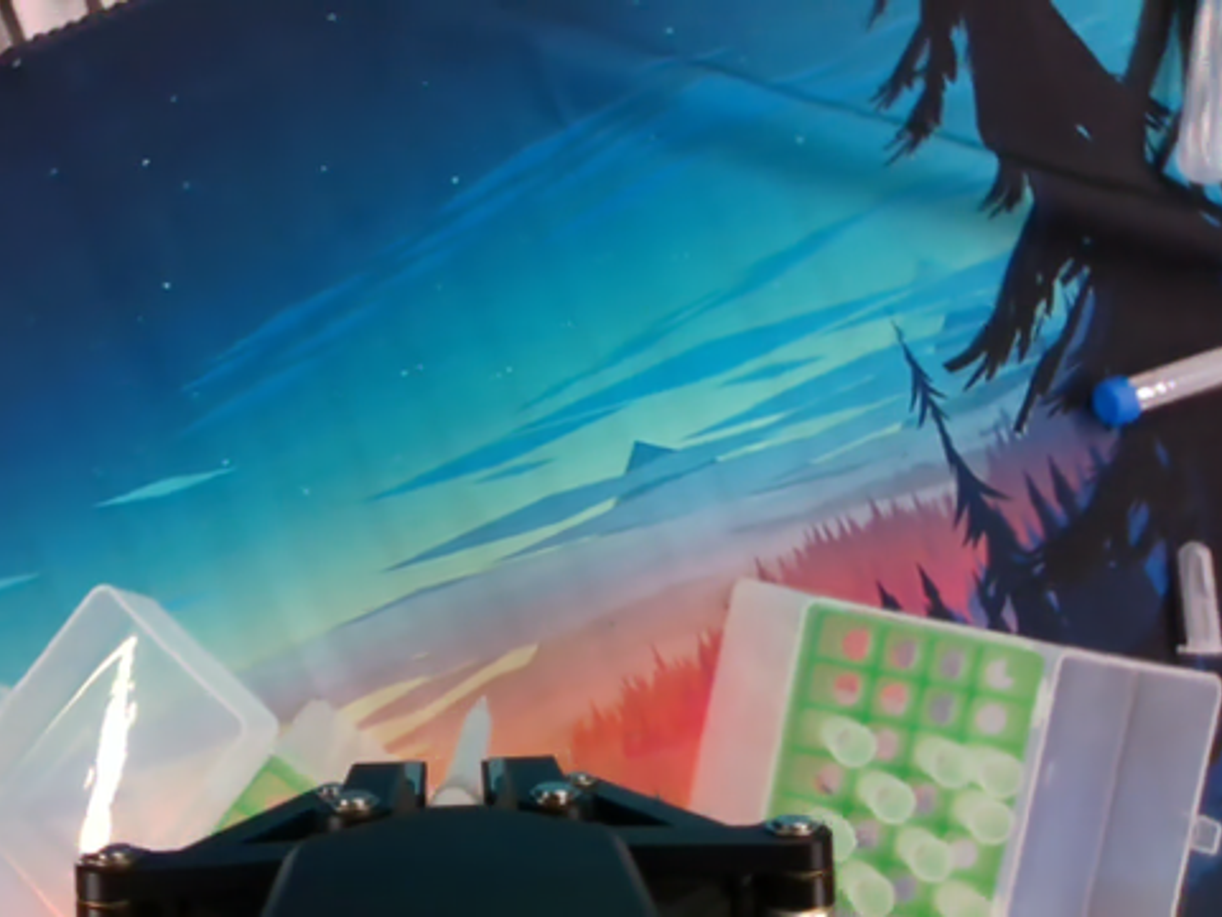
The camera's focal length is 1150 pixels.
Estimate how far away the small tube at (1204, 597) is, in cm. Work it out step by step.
Actual span ~ 5.2 cm
Edge pixels: (1204, 546), (1204, 655)
Span in the image = 655 - 546 = 109 px
Distance = focal length * actual span / span in the image = 1150 * 5.2 / 109 = 54.9 cm
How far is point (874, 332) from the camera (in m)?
0.55
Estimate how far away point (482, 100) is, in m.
0.55
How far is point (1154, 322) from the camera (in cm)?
55.4
